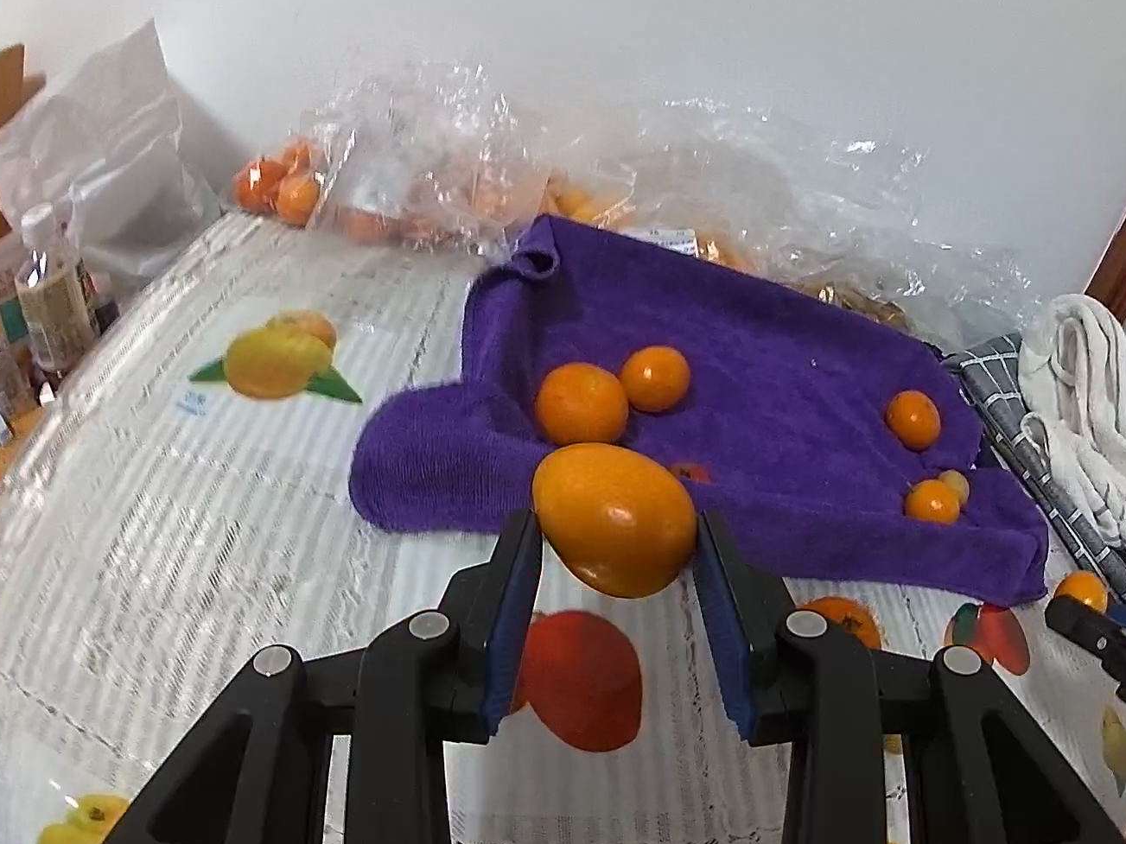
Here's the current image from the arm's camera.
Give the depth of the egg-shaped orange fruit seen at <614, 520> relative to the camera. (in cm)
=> Looks like 10.7 centimetres.
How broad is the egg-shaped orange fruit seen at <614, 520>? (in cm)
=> I'd estimate 3.1 centimetres.
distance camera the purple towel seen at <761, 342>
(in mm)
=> About 360 millimetres from the camera.
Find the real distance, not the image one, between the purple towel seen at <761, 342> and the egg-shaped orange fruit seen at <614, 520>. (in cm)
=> Roughly 27.9 centimetres in a straight line.
